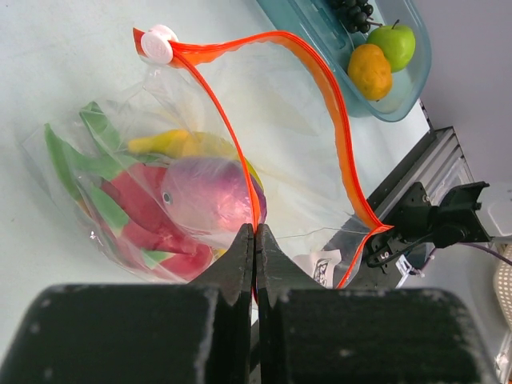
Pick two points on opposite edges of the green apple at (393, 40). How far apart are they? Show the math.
True size ≈ 7.3 cm
Edge pixels: (381, 26), (410, 60)
Size in the image = √((410 − 381)² + (60 − 26)²) = 45 px
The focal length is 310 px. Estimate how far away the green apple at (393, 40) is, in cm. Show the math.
Depth = focal length × true size / size in the image = 310 × 7.3 / 45 = 50.3 cm
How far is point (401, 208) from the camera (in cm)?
56.2
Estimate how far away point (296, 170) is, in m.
0.460
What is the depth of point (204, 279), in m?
0.084
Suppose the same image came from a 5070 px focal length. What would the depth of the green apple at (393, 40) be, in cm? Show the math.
Depth = focal length × true size / size in the image = 5070 × 7.3 / 45 = 822.5 cm
